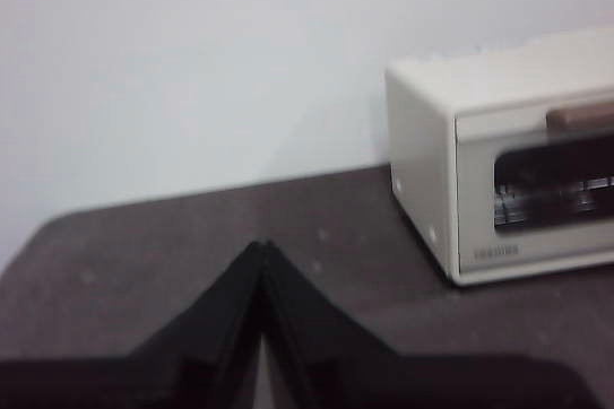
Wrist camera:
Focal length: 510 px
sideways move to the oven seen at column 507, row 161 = right by 213 millimeters
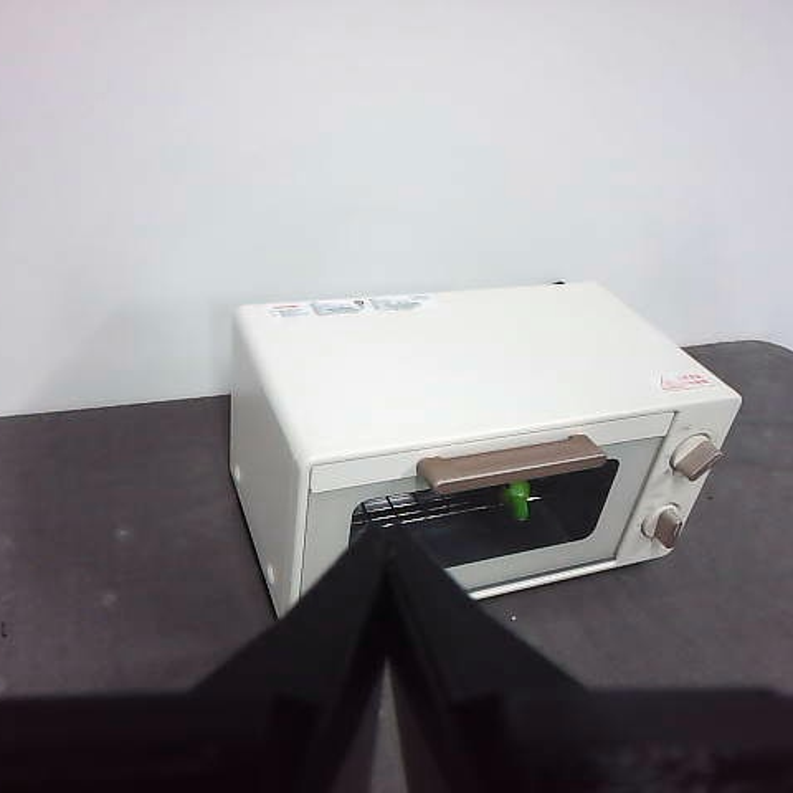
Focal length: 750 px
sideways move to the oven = right by 64 millimeters
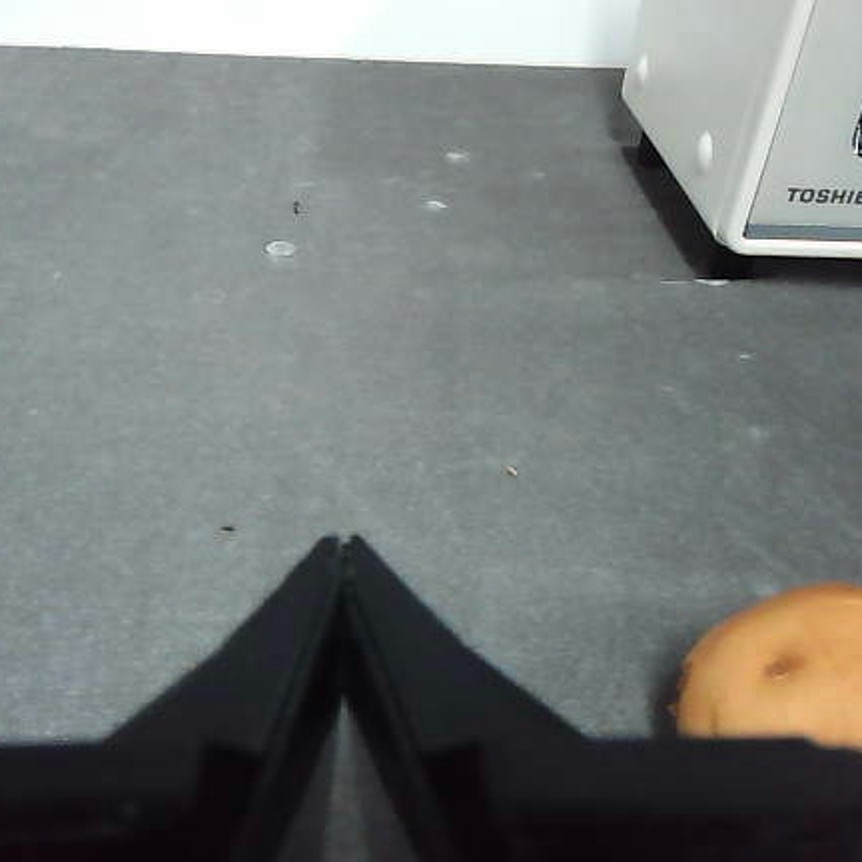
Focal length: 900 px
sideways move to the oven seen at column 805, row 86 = right by 184 millimeters
